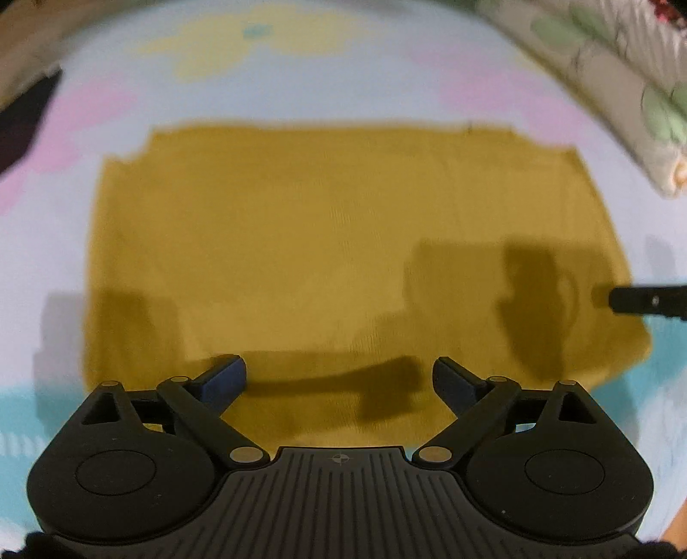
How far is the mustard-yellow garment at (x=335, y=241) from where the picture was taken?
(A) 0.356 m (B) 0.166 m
(B) 0.166 m
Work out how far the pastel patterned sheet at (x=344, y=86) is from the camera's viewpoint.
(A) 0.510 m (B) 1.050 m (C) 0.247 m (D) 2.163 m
(C) 0.247 m
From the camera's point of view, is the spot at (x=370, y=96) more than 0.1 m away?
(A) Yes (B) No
(A) Yes
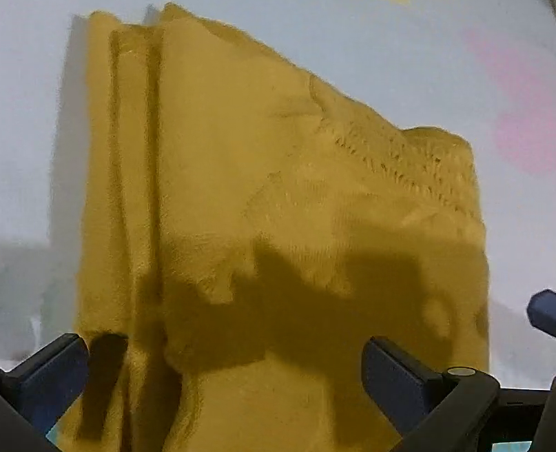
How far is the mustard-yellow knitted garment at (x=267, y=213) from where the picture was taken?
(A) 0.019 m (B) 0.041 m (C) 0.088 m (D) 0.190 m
(D) 0.190 m
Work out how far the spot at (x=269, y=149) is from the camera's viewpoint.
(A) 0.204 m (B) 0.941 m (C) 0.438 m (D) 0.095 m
(A) 0.204 m
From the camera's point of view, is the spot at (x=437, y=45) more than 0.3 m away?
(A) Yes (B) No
(A) Yes
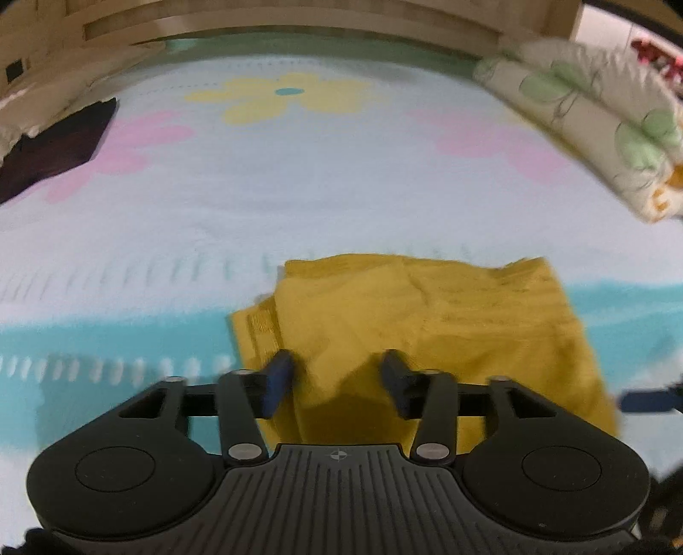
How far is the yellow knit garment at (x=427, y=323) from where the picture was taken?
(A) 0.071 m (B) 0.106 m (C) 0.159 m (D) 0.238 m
(C) 0.159 m
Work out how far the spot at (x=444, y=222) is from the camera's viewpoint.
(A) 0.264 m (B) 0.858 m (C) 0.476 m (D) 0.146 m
(A) 0.264 m
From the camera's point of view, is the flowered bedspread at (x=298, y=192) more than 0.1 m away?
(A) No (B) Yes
(B) Yes
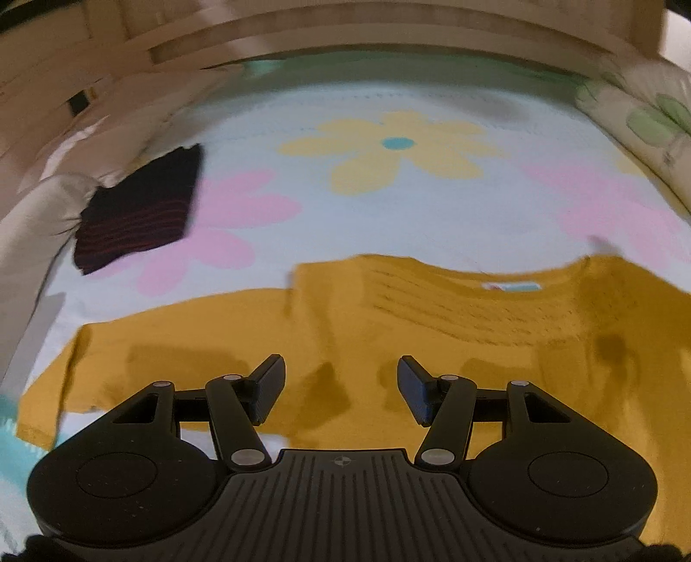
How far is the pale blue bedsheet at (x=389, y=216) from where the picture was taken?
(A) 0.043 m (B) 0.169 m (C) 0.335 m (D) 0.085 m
(C) 0.335 m
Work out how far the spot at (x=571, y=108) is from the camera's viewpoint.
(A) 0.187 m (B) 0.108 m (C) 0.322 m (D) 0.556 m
(D) 0.556 m
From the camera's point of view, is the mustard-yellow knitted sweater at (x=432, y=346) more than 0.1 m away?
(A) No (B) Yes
(B) Yes
